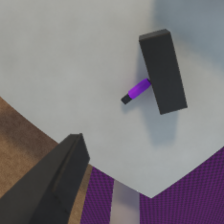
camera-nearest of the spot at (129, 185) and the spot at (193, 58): the spot at (193, 58)
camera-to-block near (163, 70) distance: 0.172 metres
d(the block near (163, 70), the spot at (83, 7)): 0.112 metres
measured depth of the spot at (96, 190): 1.435 metres
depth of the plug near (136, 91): 0.216 metres
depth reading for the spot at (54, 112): 0.261 metres
